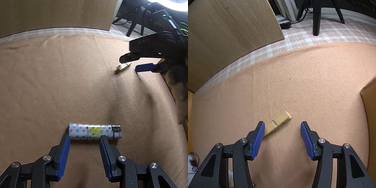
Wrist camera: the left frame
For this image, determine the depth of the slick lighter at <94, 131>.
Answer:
Approximately 15.3 cm.
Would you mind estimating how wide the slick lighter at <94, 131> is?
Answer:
Approximately 2.2 cm.
